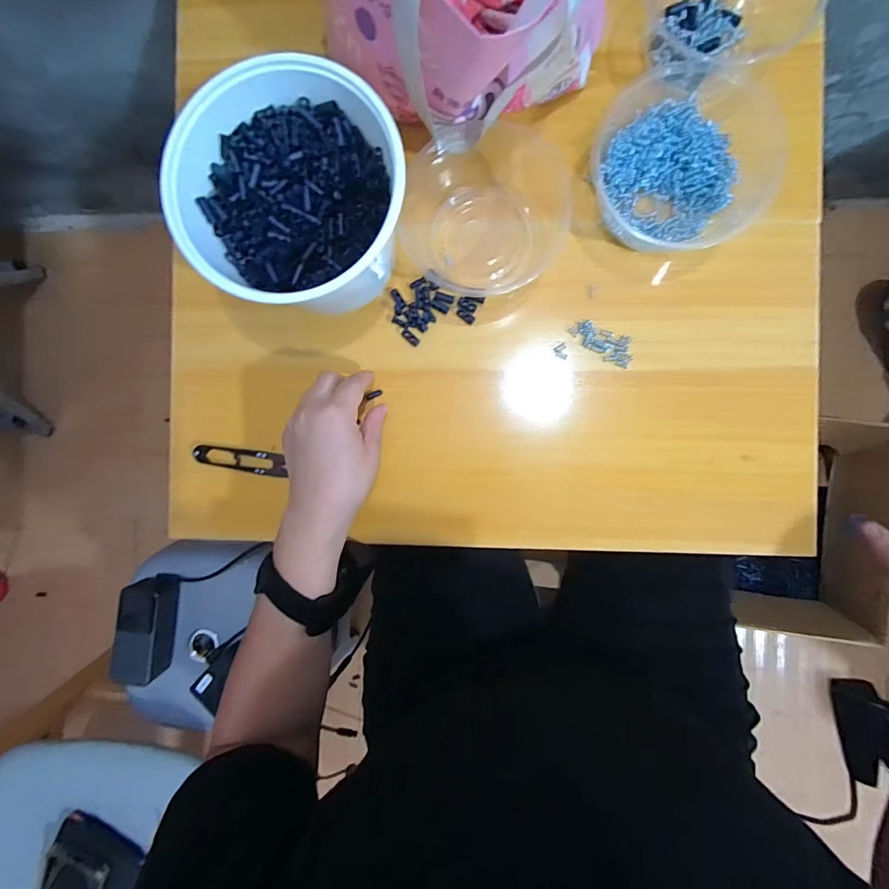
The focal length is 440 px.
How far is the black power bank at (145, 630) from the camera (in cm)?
59.6
